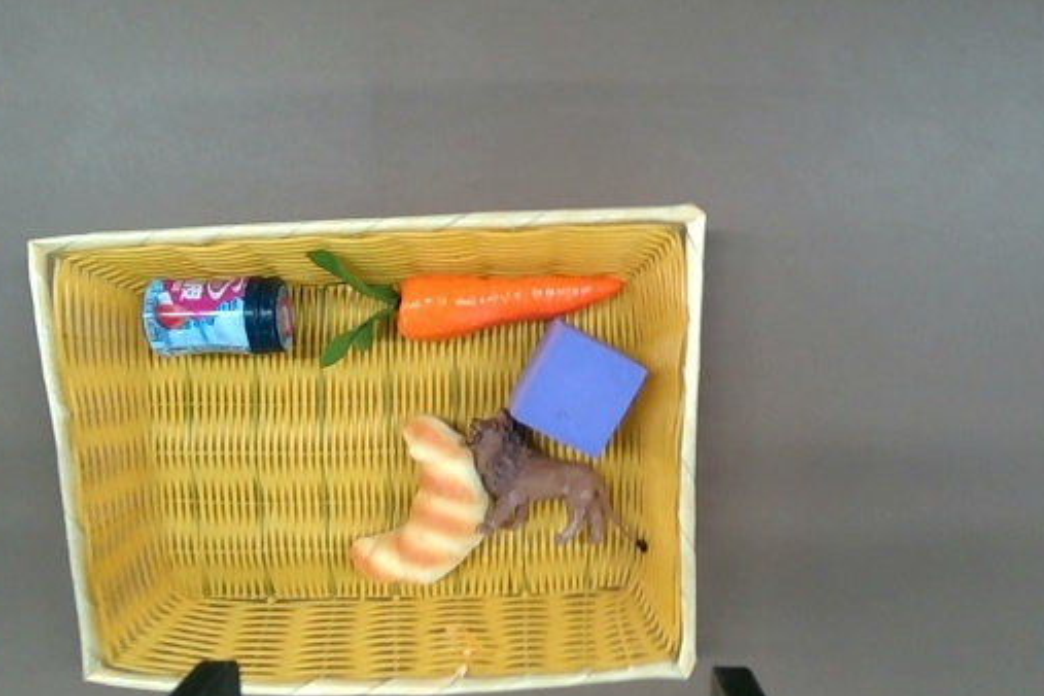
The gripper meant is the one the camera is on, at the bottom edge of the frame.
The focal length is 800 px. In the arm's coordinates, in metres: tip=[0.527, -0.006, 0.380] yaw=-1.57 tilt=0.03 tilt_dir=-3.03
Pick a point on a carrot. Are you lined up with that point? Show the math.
Carrot: pixel (437, 307)
Going straight down, the gripper lands at: (511, 418)
Offset right in the image ≈ -0.046 m
Offset up in the image ≈ 0.065 m
Image right, in the arm's axes = (cos(yaw), sin(yaw)) = (cos(-1.57), sin(-1.57)) = (0.001, -1.000)
Image up, in the arm's axes = (-sin(yaw), cos(yaw)) = (1.000, 0.001)
Move = offset right × image right + offset up × image up = -0.046 × (0.001, -1.000) + 0.065 × (1.000, 0.001) = (0.065, 0.046) m
Target = tip + move = (0.527, -0.006) + (0.065, 0.046) = (0.592, 0.040) m
Length of the move = √(0.065² + 0.046²) = 0.080 m
Lined up (within 0.02 m)? 0.080 ≥ 0.02, so no
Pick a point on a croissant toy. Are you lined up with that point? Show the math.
Croissant toy: pixel (437, 536)
Going straight down, the gripper lands at: (511, 418)
Offset right in the image ≈ -0.049 m
Offset up in the image ≈ -0.081 m
Image right, in the arm's axes = (cos(yaw), sin(yaw)) = (cos(-1.57), sin(-1.57)) = (0.001, -1.000)
Image up, in the arm's axes = (-sin(yaw), cos(yaw)) = (1.000, 0.001)
Move = offset right × image right + offset up × image up = -0.049 × (0.001, -1.000) + (-0.081) × (1.000, 0.001) = (-0.081, 0.049) m
Target = tip + move = (0.527, -0.006) + (-0.081, 0.049) = (0.446, 0.043) m
Length of the move = √((-0.081)² + 0.049²) = 0.095 m
Lined up (within 0.02 m)? 0.095 ≥ 0.02, so no
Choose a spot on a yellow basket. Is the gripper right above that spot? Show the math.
Yellow basket: pixel (223, 478)
Going straight down, the gripper lands at: (511, 418)
Offset right in the image ≈ -0.198 m
Offset up in the image ≈ -0.050 m
Image right, in the arm's axes = (cos(yaw), sin(yaw)) = (cos(-1.57), sin(-1.57)) = (0.001, -1.000)
Image up, in the arm's axes = (-sin(yaw), cos(yaw)) = (1.000, 0.001)
Move = offset right × image right + offset up × image up = -0.198 × (0.001, -1.000) + (-0.050) × (1.000, 0.001) = (-0.050, 0.198) m
Target = tip + move = (0.527, -0.006) + (-0.050, 0.198) = (0.477, 0.192) m
Length of the move = √((-0.050)² + 0.198²) = 0.204 m
Lined up (within 0.02 m)? 0.204 ≥ 0.02, so no
